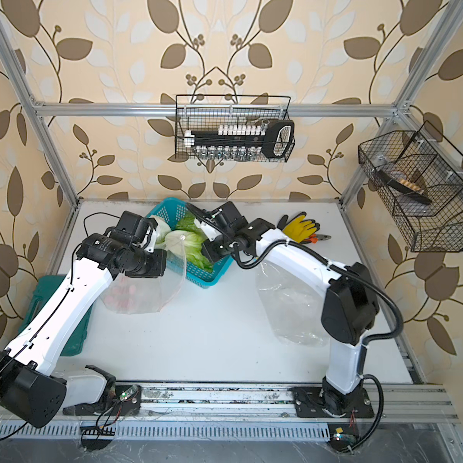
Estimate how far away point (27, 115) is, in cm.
94.1
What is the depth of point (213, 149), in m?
0.878
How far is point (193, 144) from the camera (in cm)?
86.7
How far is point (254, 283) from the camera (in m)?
0.982
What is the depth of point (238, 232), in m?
0.652
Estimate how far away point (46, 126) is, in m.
1.009
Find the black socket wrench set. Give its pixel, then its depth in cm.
(272, 139), 85.5 cm
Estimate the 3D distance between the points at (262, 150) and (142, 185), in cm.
54.1
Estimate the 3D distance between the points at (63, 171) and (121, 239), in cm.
73.0
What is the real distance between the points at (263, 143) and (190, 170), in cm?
36.1
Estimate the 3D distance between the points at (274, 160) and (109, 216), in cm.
54.4
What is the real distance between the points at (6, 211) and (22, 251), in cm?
14.8
